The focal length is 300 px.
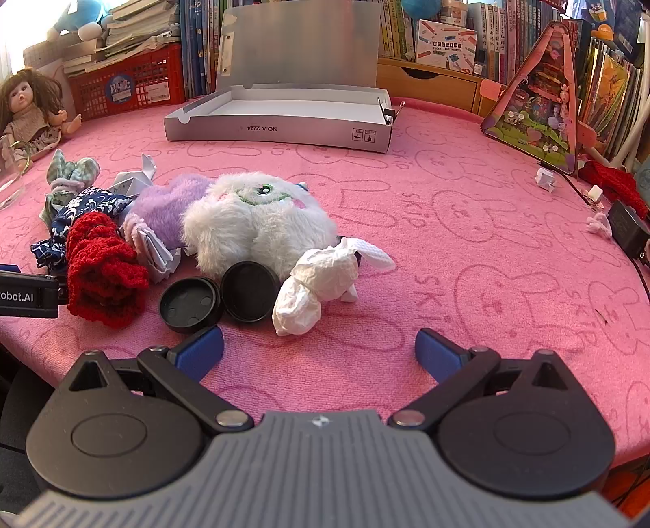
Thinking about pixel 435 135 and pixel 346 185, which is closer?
pixel 346 185

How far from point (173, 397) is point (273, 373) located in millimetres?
80

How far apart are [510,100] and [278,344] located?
0.55 metres

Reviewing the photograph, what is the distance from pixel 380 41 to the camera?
0.49 meters

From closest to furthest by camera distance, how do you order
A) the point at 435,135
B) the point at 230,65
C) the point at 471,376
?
the point at 471,376 < the point at 435,135 < the point at 230,65

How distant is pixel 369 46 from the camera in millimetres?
460

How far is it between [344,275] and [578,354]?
0.17m

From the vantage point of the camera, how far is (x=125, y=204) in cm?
20.0

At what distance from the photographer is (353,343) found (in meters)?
0.16

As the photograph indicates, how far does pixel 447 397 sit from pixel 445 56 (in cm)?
66.5

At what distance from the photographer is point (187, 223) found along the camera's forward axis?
169 millimetres

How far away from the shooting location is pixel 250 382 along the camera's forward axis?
0.467 feet

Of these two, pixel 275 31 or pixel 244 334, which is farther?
pixel 275 31

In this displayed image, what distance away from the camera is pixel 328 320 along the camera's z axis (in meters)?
0.17

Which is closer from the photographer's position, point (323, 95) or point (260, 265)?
point (260, 265)

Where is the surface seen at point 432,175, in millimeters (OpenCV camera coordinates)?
(118, -109, 300)

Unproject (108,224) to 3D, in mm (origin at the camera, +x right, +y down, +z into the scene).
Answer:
(-139, -35, 166)

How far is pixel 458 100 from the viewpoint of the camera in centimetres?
51.5

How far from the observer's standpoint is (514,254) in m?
0.21

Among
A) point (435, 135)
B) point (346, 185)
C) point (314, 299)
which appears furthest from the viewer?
point (435, 135)

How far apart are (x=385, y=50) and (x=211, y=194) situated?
569 millimetres

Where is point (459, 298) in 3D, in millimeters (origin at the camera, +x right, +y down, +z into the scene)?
(87, 13, 181)

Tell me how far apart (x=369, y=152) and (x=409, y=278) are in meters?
0.20
